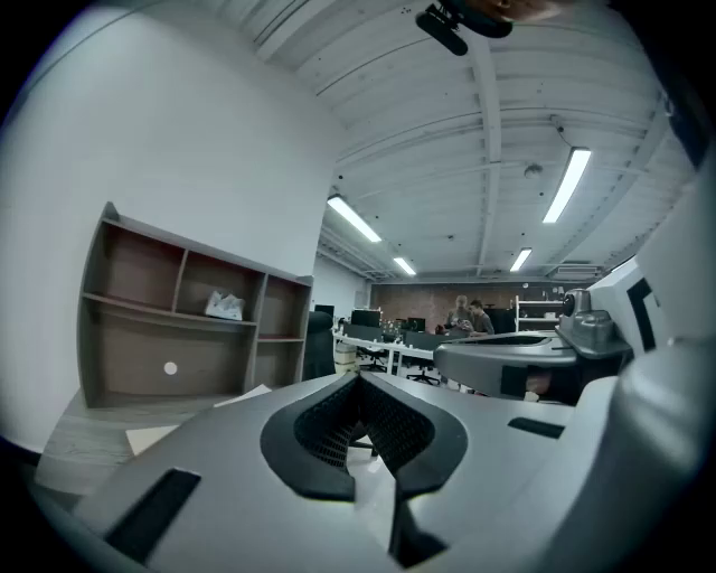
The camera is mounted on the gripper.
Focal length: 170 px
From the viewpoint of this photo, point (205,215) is 1.7 feet away.
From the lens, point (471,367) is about 0.3 feet away.
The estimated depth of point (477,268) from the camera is 12.5 feet.
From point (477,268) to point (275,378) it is 15.8 feet.
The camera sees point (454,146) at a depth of 4.1 feet.
